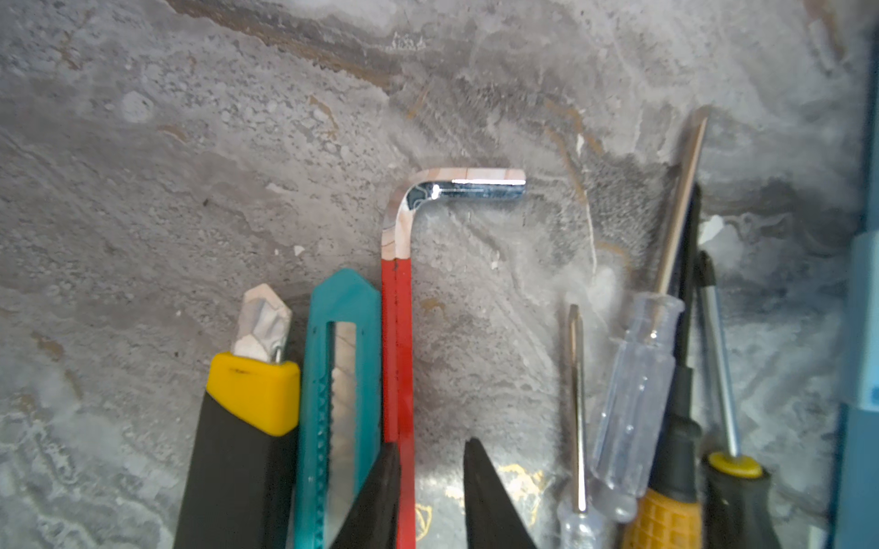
(1) With x increasing rightward in the image, would sorting the list [the screwdrivers at pixel [637, 390], the red-sleeved hex key at pixel [397, 341]] by ascending x leave it unchanged?
Solution: No.
(2) Passing an item from the spot of the screwdrivers at pixel [637, 390] to the spot of the red-sleeved hex key at pixel [397, 341], which image direction does it move: left or right?
Solution: Left.
